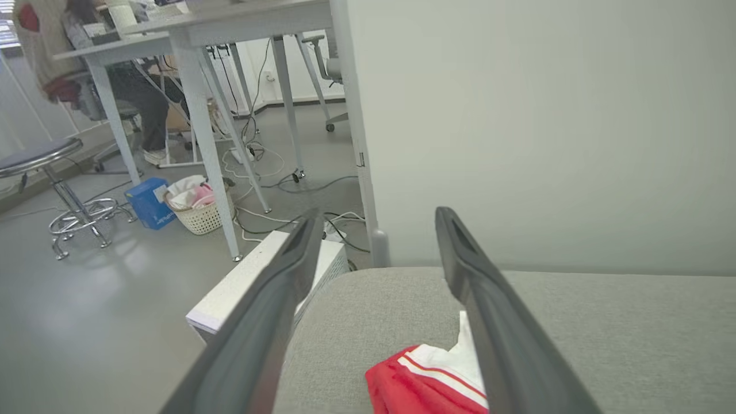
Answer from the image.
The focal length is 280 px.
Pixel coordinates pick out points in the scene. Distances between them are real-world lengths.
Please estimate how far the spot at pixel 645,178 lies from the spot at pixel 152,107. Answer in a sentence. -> I'd say 2.36 m.
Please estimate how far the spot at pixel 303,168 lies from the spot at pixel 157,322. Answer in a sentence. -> I'd say 1.04 m.
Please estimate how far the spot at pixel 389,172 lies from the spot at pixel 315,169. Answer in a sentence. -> I'd say 1.12 m.
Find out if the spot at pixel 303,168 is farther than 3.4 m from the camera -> No.
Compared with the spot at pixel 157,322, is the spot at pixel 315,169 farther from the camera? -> Yes.
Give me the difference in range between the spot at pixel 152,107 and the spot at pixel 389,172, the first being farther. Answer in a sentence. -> Depth difference is 1.18 m.
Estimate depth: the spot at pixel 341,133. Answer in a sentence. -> The spot at pixel 341,133 sits about 2.15 m away.
